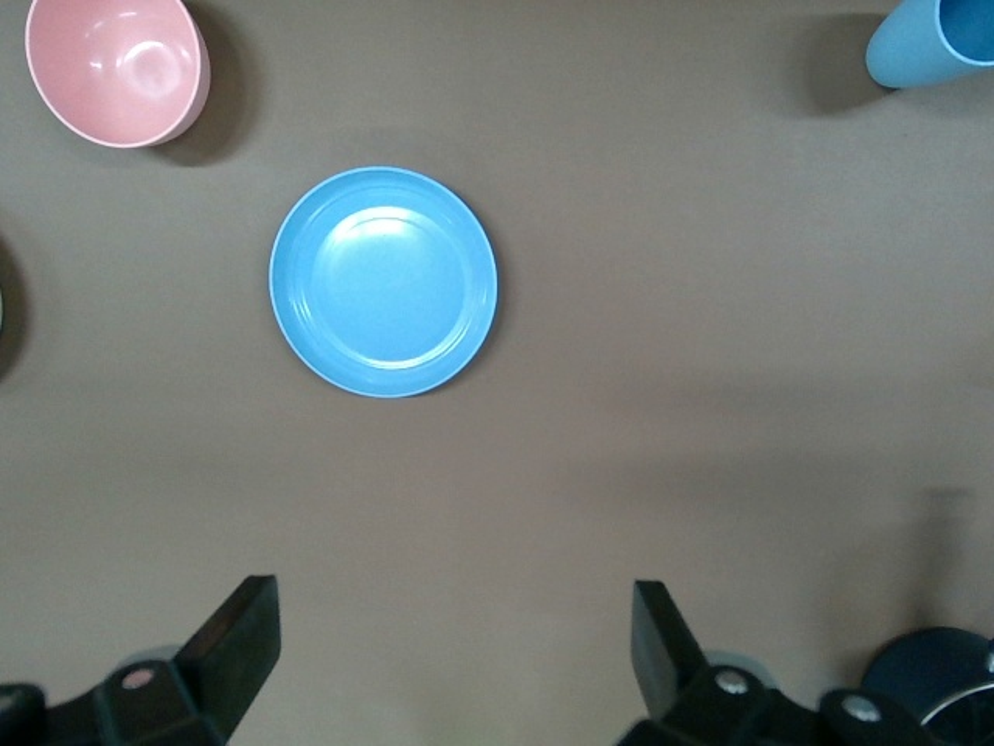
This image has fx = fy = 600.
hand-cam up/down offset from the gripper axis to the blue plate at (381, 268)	up by 0.11 meters
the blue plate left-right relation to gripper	left
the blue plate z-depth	0.53 meters
